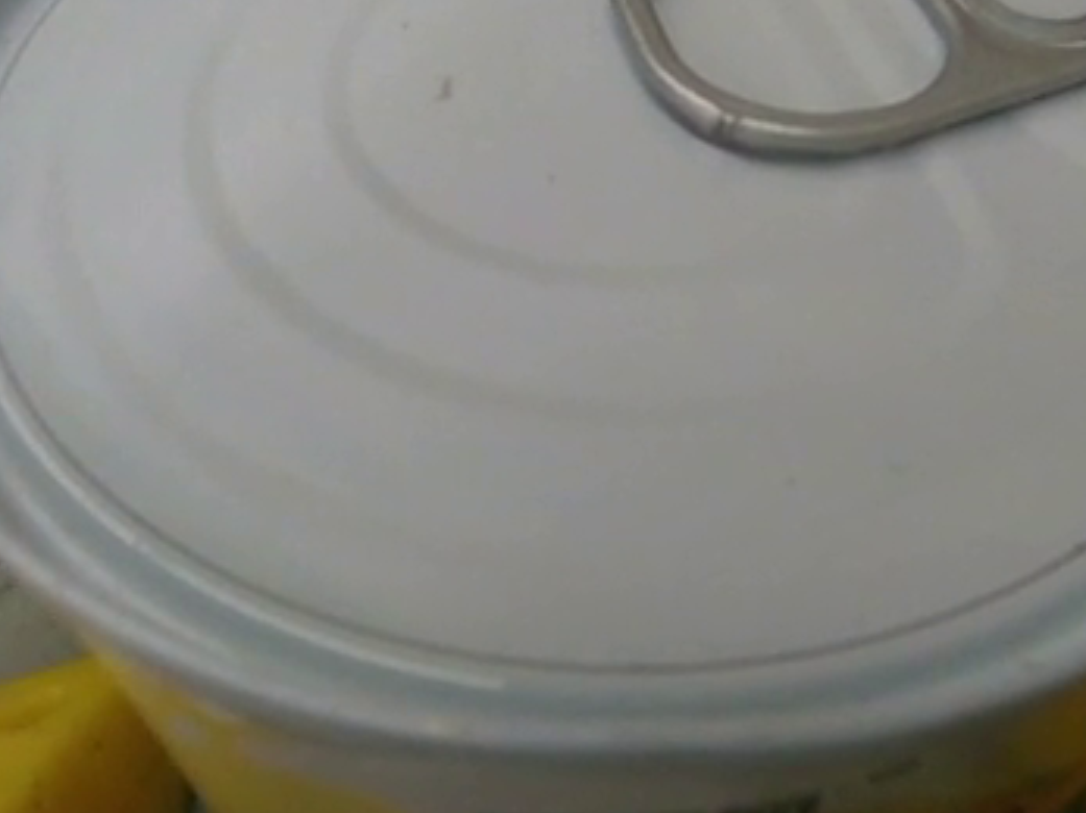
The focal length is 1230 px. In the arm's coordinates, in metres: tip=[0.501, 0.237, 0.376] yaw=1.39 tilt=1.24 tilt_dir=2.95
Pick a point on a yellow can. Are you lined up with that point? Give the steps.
Yellow can: pixel (640, 211)
Spot straight below the gripper: (631, 705)
Offset right in the picture ≈ -0.002 m
Offset up in the picture ≈ -0.001 m
Picture right, in the arm's axes = (cos(yaw), sin(yaw)) = (cos(1.39), sin(1.39)) = (0.180, 0.984)
Picture up, in the arm's axes = (-sin(yaw), cos(yaw)) = (-0.984, 0.180)
Move = offset right * picture right + offset up * picture up = -0.002 * (0.180, 0.984) + (-0.001) * (-0.984, 0.180) = (0.001, -0.002) m
New position = tip + move = (0.501, 0.237) + (0.001, -0.002) = (0.502, 0.235) m
Distance to move = sqrt(0.001^2 + (-0.002)^2) = 0.002 m
Lined up (within 0.02 m)? 0.002 < 0.02, so yes
